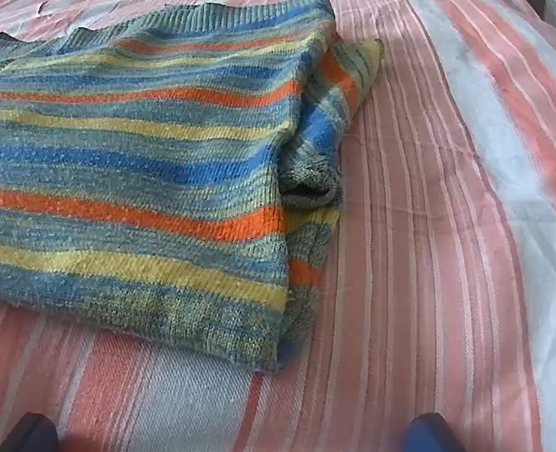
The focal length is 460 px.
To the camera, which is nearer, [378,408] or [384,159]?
[378,408]

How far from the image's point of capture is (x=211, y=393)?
0.312 ft

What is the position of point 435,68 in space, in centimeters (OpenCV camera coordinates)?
(9.4, -9.6, 25.6)

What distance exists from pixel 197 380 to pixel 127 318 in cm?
2.4

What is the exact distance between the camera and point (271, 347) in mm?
103

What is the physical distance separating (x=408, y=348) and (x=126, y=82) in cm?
18.6

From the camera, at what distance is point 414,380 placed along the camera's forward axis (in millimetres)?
102

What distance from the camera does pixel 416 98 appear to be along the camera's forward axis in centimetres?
22.4

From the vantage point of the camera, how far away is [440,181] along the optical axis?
0.548ft

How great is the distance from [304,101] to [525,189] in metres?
0.098

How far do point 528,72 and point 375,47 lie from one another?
104 mm

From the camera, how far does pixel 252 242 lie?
12.8 centimetres

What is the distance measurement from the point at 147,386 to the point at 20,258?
58 millimetres

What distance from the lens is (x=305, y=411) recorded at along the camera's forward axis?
0.094m

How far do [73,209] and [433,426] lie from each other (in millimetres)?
120

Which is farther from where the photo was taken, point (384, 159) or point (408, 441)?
point (384, 159)

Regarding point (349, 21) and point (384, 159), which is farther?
point (349, 21)

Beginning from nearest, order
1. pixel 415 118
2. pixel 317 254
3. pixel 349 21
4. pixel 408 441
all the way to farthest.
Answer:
pixel 408 441, pixel 317 254, pixel 415 118, pixel 349 21

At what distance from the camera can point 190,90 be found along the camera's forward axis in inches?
7.83

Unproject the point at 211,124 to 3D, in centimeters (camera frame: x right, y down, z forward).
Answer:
(-2.6, -4.1, 18.0)

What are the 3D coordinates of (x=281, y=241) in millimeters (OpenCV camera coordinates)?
(1, 4, 127)

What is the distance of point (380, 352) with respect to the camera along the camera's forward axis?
0.108 meters

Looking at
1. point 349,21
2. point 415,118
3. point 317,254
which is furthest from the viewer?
point 349,21
